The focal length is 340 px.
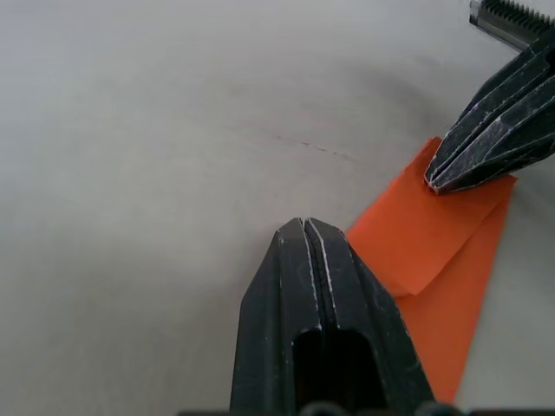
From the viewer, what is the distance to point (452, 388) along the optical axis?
0.268 feet

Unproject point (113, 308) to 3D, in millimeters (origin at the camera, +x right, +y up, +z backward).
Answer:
(-39, -24, -82)

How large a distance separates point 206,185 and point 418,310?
71mm

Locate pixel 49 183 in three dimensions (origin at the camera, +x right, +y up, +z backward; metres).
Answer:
(-0.063, 0.007, -0.094)

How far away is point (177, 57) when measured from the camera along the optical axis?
0.14 metres

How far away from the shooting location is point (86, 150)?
0.10m

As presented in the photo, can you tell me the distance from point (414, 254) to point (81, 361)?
93mm

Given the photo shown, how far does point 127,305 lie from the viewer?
8.3 centimetres

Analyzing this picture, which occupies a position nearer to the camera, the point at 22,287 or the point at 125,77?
the point at 22,287

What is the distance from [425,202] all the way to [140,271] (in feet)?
0.29

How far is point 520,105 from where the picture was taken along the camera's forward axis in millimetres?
105

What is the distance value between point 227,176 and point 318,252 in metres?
0.04

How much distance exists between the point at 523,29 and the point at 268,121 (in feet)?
0.40

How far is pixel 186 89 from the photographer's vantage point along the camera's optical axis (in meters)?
0.13

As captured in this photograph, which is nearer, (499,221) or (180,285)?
(180,285)

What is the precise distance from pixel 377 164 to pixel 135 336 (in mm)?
92

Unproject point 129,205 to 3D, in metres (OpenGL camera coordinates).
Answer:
(-0.041, 0.000, -0.095)

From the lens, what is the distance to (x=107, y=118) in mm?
115

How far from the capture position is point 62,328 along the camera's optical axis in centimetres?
7.7

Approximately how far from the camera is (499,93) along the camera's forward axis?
112 millimetres

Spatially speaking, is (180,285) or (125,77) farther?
(125,77)
